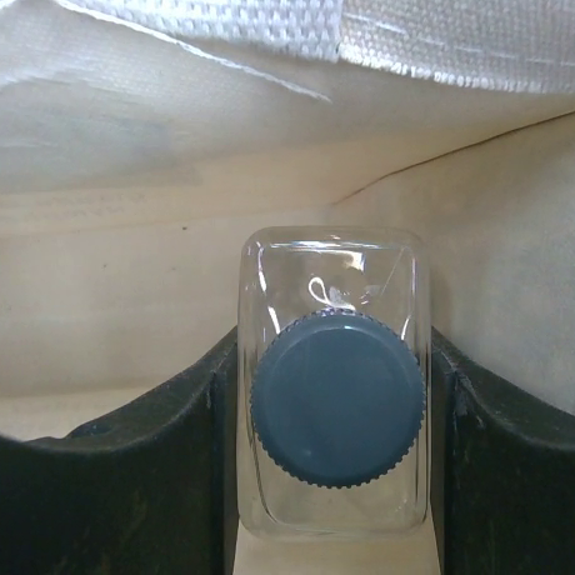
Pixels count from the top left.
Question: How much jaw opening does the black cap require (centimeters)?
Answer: 3.3 cm

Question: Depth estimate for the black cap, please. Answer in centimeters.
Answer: 9.4 cm

